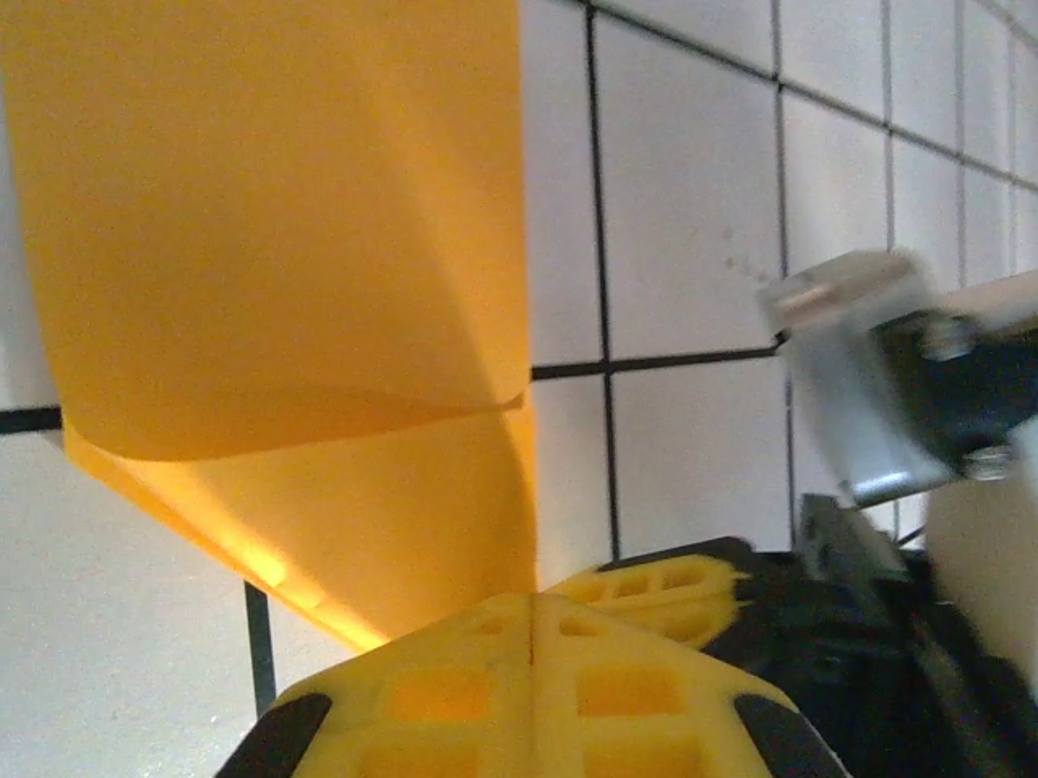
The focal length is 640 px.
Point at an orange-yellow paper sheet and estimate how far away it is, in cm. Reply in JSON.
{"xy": [271, 190], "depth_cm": 12.3}
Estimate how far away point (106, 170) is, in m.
0.106
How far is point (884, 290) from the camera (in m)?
0.098
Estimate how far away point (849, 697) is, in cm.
11.0
